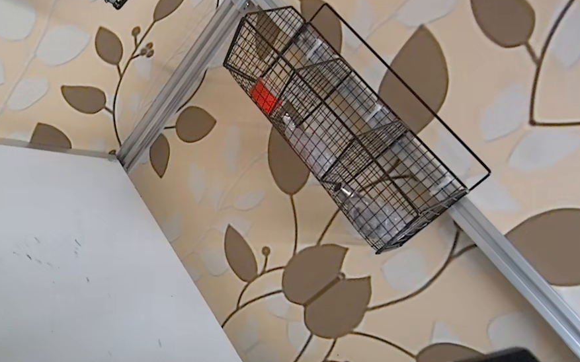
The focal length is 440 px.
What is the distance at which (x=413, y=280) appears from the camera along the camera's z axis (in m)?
0.738

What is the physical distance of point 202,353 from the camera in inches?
26.96

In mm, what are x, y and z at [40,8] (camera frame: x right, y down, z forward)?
(-354, -232, 597)

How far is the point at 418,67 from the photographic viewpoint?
0.759m

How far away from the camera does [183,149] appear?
919mm

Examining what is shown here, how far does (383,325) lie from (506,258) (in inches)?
7.62

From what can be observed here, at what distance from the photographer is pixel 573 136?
68.4 centimetres

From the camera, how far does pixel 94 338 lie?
529 mm

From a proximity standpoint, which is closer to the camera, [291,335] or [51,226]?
[51,226]

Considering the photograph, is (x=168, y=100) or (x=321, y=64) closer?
(x=321, y=64)

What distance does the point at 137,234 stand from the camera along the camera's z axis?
0.767 m

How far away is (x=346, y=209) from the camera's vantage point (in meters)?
0.646

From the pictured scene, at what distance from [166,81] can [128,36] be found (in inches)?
6.17

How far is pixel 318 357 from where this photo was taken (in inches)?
30.77

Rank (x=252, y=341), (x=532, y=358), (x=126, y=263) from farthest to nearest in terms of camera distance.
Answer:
(x=252, y=341) → (x=126, y=263) → (x=532, y=358)

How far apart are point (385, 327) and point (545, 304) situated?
205 millimetres

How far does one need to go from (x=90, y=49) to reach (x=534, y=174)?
0.668 m

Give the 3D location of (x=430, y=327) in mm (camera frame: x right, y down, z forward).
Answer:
(204, 212, 724)

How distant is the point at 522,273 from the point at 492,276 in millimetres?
45

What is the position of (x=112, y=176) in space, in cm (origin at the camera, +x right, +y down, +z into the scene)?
(-35.2, -1.2, 83.5)

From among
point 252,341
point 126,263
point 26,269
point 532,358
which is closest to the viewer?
point 532,358

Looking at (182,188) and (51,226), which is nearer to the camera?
(51,226)

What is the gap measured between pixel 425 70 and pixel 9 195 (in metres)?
0.645
